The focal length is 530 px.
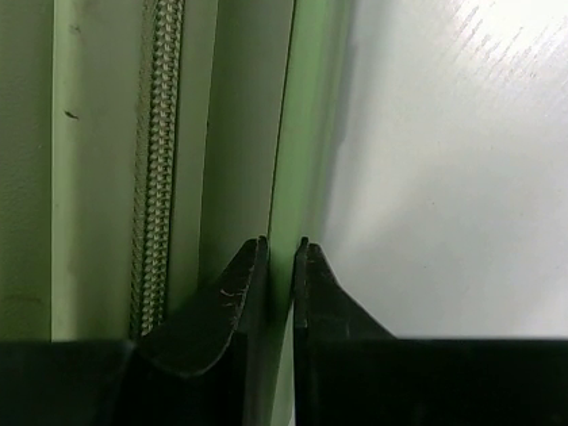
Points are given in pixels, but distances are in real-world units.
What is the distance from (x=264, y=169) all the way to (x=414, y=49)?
7.2 centimetres

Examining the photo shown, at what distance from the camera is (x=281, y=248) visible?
5.47 inches

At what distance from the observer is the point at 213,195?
7.58 inches

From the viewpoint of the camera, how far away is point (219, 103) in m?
0.190

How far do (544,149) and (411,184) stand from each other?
0.163 ft

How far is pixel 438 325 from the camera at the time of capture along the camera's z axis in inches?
8.41

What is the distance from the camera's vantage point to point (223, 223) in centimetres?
19.6

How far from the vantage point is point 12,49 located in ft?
0.538

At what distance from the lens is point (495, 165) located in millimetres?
193

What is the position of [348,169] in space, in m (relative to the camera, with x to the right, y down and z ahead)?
(0.026, -0.018, 0.214)

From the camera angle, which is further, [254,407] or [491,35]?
[491,35]

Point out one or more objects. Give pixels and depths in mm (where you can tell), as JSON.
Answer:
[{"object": "zipper", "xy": [165, 93]}, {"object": "bare white table", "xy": [521, 134], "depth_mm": 187}]

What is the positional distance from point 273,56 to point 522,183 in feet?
0.337

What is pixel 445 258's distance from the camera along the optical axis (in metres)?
0.207

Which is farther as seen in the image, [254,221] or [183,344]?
[254,221]

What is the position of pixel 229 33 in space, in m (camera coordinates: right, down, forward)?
(-0.019, -0.064, 0.186)

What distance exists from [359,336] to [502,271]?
0.454 ft

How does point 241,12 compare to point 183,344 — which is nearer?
point 183,344
